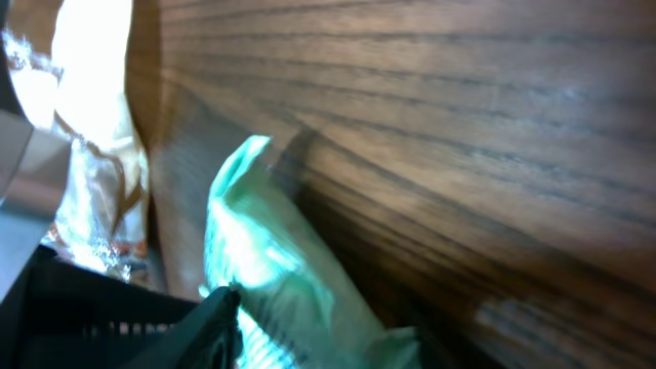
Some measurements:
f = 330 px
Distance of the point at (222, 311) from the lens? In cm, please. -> 7.6 centimeters
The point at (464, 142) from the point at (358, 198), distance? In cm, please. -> 3.5 centimeters
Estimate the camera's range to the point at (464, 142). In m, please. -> 0.074 meters
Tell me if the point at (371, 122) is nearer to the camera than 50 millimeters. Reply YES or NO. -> NO
